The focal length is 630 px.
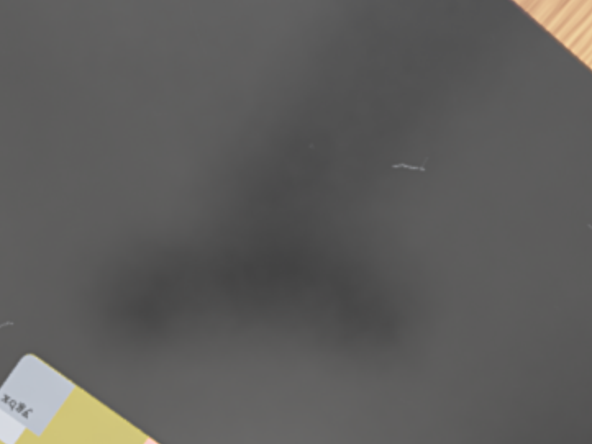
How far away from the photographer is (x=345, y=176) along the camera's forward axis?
214mm

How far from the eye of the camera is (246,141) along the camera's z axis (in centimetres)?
21.1

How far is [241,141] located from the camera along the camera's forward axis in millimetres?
211

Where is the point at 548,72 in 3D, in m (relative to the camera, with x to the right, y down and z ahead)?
(0.083, -0.050, 0.214)

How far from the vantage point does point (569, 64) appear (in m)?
0.214

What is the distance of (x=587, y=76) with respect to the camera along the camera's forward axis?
0.706 feet

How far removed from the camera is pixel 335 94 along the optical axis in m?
0.211

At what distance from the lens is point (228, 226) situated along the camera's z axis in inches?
8.43

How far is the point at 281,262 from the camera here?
0.711ft

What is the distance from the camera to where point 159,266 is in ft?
0.703

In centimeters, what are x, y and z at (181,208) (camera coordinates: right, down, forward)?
(-3.9, -0.5, 21.2)

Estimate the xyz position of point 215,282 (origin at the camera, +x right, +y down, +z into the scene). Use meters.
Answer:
(-0.028, 0.020, 0.216)
